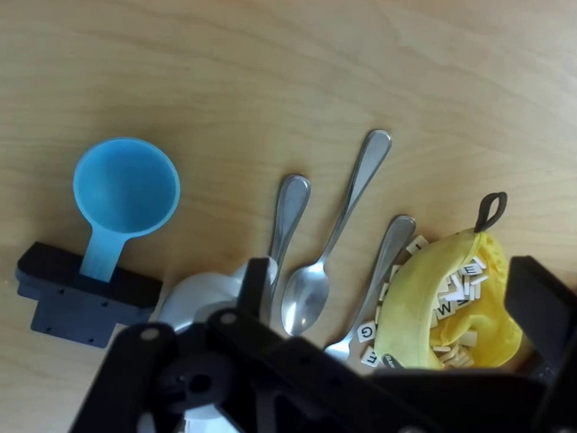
The extra depth of the spot at pixel (427,342) over the spot at pixel (276,355) is 28.2 cm.
In this photo, of the pouch @ (415,310) and the spot at pixel (181,363), the more distant one is the pouch @ (415,310).
Comparing the table @ (461,108) and the spot at pixel (20,267), the more distant object is the table @ (461,108).
Looking at the spot at pixel (198,400) and the scoop @ (126,186), the camera sits closer to the spot at pixel (198,400).
